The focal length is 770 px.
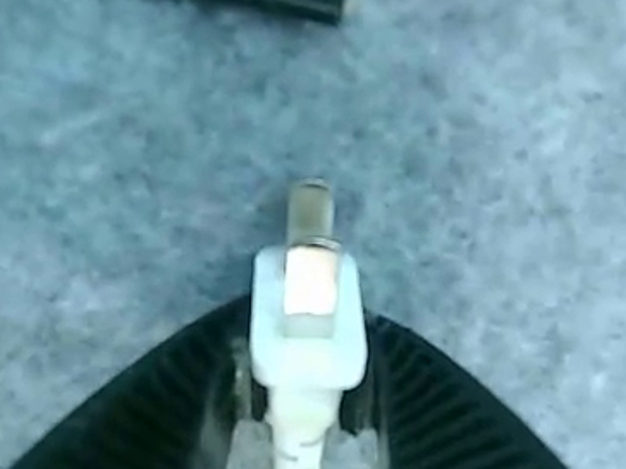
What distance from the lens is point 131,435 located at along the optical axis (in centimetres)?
9.7

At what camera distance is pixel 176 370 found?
109 millimetres

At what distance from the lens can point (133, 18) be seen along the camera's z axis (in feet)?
0.461

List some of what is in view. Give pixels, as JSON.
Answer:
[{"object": "white two-prong plug", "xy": [306, 311]}]

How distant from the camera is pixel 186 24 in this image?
0.463 feet

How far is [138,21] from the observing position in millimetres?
141
